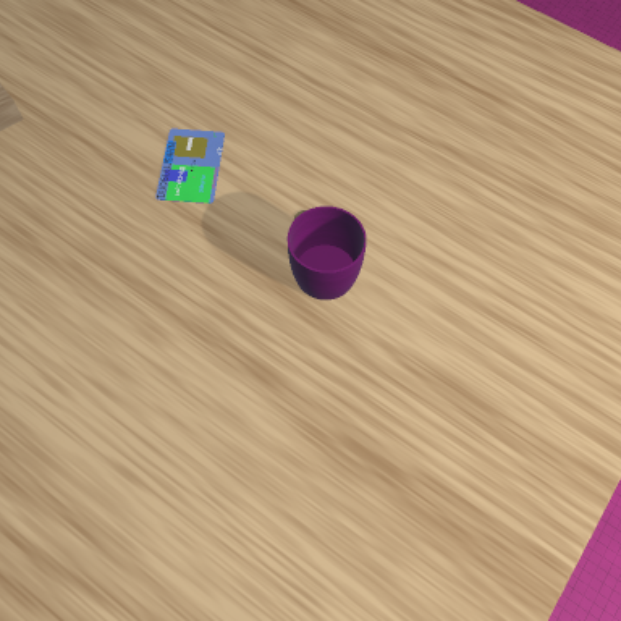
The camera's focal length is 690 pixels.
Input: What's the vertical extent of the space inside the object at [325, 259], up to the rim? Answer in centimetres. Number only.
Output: 5.1
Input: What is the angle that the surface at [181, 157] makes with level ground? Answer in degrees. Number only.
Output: 0
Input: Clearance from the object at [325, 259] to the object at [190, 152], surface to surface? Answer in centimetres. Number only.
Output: 10.0
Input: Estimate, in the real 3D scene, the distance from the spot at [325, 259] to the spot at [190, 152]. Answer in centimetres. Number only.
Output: 17.9
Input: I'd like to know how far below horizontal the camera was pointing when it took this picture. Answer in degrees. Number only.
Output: 63
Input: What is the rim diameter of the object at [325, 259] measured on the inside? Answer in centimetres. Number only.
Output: 6.1
